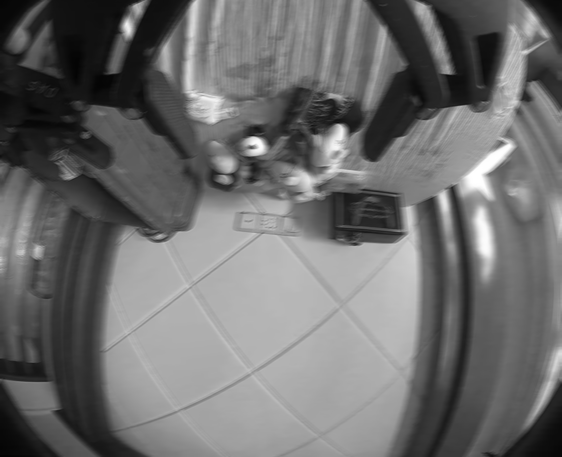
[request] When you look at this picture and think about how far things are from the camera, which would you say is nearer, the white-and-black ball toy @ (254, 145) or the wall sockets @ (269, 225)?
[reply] the white-and-black ball toy
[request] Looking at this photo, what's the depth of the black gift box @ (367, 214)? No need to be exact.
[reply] 75 cm
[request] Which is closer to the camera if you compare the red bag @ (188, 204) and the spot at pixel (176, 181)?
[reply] the spot at pixel (176, 181)
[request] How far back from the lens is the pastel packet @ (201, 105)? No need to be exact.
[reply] 45 cm
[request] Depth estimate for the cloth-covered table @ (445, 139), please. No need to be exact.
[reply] 47 cm
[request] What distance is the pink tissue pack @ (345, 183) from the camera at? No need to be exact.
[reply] 69 cm
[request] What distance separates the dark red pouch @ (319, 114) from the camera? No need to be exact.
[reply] 47 cm
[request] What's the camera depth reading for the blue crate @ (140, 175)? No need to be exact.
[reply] 42 cm
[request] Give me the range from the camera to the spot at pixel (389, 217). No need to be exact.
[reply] 73 cm
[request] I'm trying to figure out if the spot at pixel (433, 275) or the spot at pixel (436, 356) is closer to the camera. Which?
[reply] the spot at pixel (436, 356)
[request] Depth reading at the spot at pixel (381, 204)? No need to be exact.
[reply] 76 cm
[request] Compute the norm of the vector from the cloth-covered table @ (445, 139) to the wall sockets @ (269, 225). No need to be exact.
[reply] 71 cm
